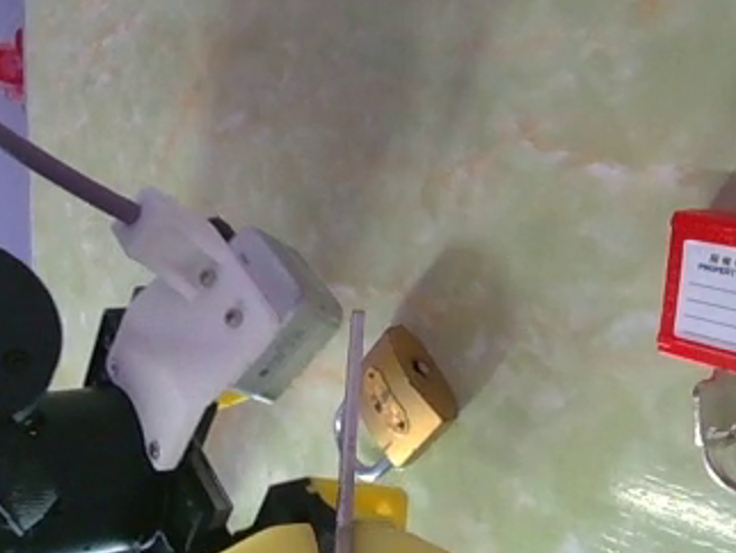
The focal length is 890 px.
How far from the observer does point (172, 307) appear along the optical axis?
287 mm

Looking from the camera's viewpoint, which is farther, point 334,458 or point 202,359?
point 334,458

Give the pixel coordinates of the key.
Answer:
[348,462]

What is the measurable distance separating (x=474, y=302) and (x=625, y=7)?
129 millimetres

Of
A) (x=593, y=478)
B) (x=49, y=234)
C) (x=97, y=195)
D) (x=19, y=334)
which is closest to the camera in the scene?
(x=19, y=334)

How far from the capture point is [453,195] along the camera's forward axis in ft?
1.214

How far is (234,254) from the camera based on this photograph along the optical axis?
281 millimetres

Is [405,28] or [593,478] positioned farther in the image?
[405,28]

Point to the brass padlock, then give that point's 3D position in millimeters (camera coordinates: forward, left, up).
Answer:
(408, 394), at (377, -16, -49)

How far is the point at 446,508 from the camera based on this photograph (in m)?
0.392

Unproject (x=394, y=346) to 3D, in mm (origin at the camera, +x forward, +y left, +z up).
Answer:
(385, -11, -29)

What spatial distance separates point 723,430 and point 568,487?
71 mm

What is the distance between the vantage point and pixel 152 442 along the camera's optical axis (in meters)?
0.287

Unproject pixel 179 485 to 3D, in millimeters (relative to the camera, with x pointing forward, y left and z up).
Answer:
(288, 61, -67)

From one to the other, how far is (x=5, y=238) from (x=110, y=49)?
29.8 cm

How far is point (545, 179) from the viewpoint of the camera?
335 mm

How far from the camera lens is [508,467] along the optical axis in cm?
36.4

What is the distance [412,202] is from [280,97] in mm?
107

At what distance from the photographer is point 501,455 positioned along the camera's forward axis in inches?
14.39
